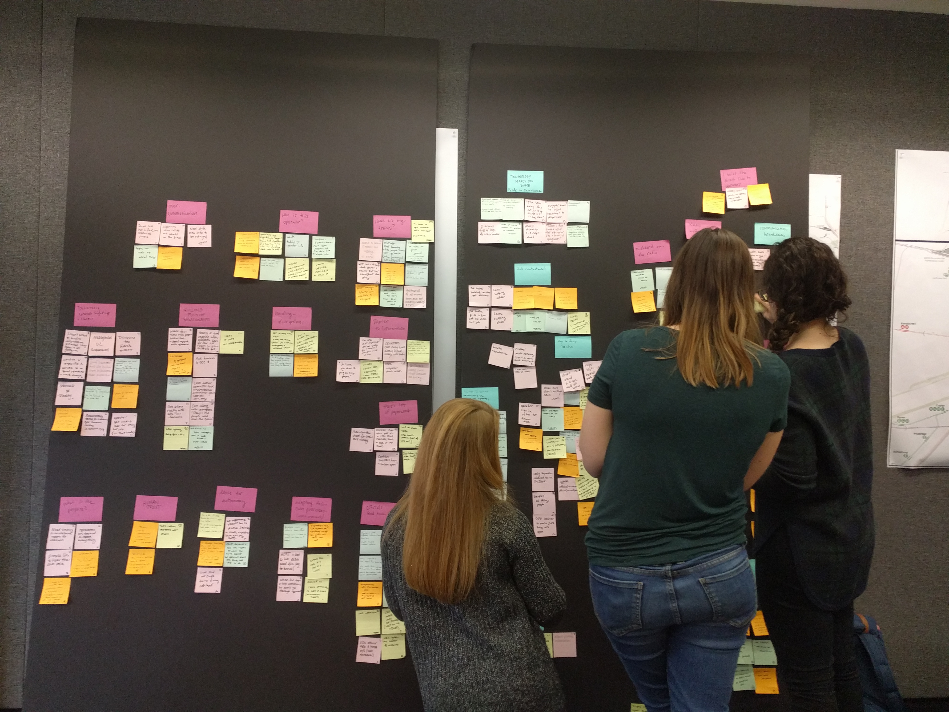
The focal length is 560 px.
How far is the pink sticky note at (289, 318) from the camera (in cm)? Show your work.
Opposite edges: (271, 318), (311, 319)
True size ≈ 14.3 cm
Size in pixels = √((311 − 271)² + (319 − 318)²) = 40 px
Depth = focal length × true size / size in pixels = 560 × 14.3 / 40 = 200.2 cm
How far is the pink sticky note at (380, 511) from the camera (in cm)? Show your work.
Opposite edges: (362, 504), (395, 504)
True size ≈ 12.0 cm
Size in pixels = 395 − 362 = 33 px
Depth = focal length × true size / size in pixels = 560 × 12.0 / 33 = 203.6 cm
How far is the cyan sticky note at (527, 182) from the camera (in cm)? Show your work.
Opposite edges: (507, 181), (543, 182)
True size ≈ 13.4 cm
Size in pixels = √((543 − 507)² + (182 − 181)²) = 36 px
Depth = focal length × true size / size in pixels = 560 × 13.4 / 36 = 208.4 cm
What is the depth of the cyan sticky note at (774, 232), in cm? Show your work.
Opposite edges: (754, 233), (791, 235)
True size ≈ 14.0 cm
Size in pixels = √((791 − 754)² + (235 − 233)²) = 37 px
Depth = focal length × true size / size in pixels = 560 × 14.0 / 37 = 211.9 cm
